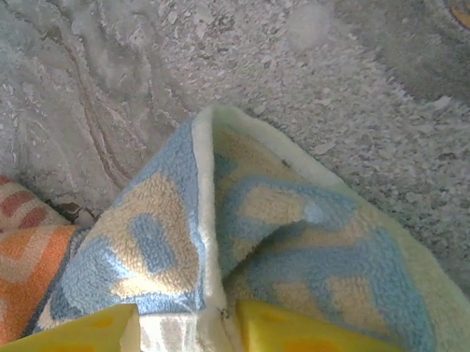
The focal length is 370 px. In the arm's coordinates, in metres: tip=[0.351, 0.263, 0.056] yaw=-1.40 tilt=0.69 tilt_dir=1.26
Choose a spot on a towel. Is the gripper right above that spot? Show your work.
Towel: pixel (233, 217)
Spot straight below the gripper: (187, 318)
Gap right in the picture ≈ 0.006 m
Gap up in the picture ≈ 0.025 m
Picture right, in the arm's axes = (cos(yaw), sin(yaw)) = (cos(-1.40), sin(-1.40)) = (0.170, -0.985)
Picture up, in the arm's axes = (-sin(yaw), cos(yaw)) = (0.985, 0.170)
Move = gap right × picture right + gap up × picture up = 0.006 × (0.170, -0.985) + 0.025 × (0.985, 0.170) = (0.026, -0.002) m
New position = tip + move = (0.351, 0.263) + (0.026, -0.002) = (0.377, 0.261) m
Distance to move = √(0.026² + (-0.002)²) = 0.026 m
Lined up (within 0.02 m)? 0.026 ≥ 0.02, so no
